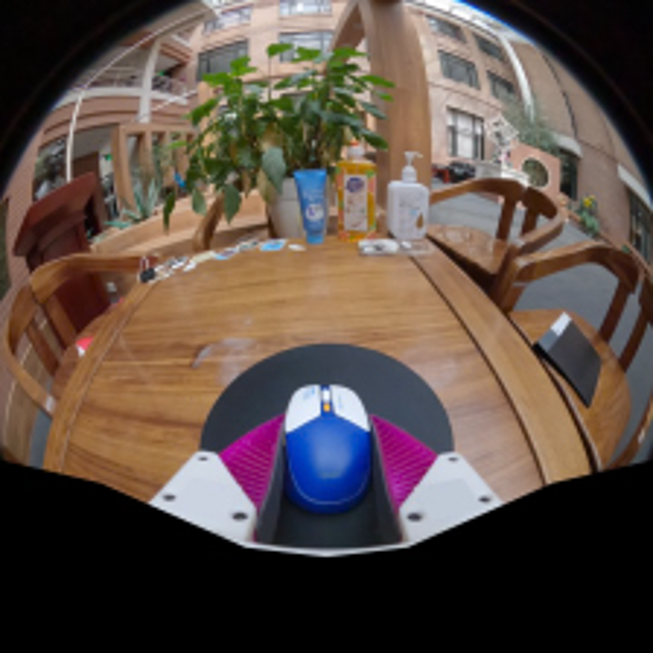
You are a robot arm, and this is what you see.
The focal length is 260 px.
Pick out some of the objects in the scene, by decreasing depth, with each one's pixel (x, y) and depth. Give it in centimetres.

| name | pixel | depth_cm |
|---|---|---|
| green potted plant | [147, 176] | 397.1 |
| wooden chair | [252, 211] | 155.5 |
| wooden chair | [485, 257] | 82.4 |
| white pump bottle | [406, 196] | 46.1 |
| blue tube | [310, 185] | 45.5 |
| yellow liquid bottle | [354, 176] | 43.2 |
| round black mouse pad | [386, 389] | 22.6 |

